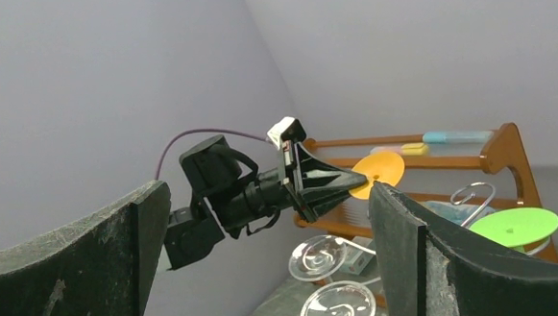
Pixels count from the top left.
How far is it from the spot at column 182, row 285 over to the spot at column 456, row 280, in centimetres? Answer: ~94.4 centimetres
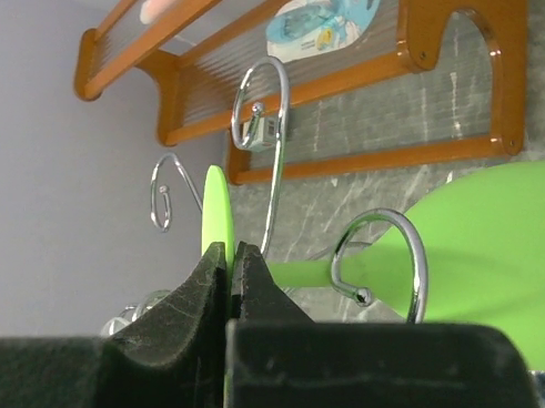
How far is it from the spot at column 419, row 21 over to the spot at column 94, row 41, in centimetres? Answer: ~49.6 centimetres
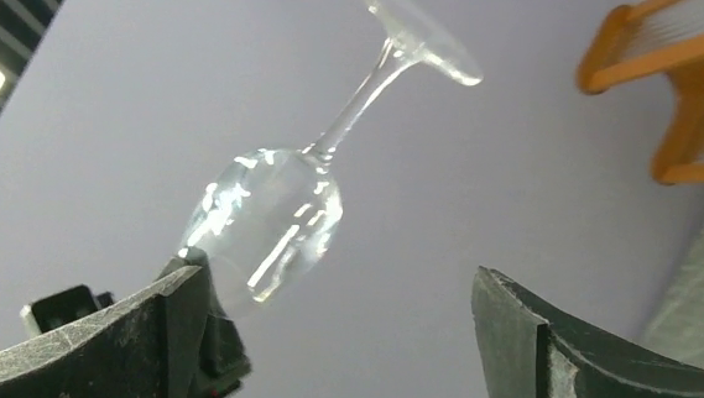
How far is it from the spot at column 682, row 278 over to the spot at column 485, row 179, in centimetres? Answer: ~30.2 centimetres
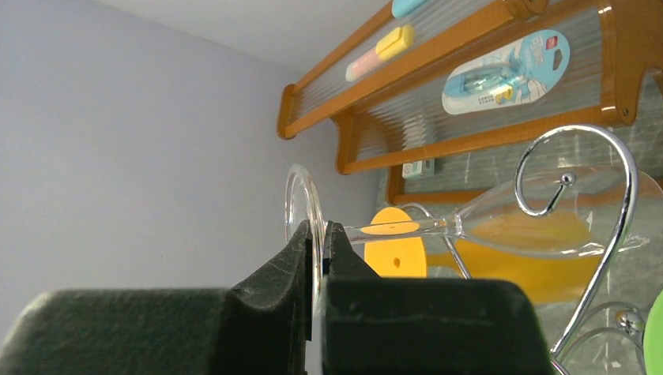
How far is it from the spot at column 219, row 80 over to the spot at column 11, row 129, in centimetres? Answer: ~35.6 centimetres
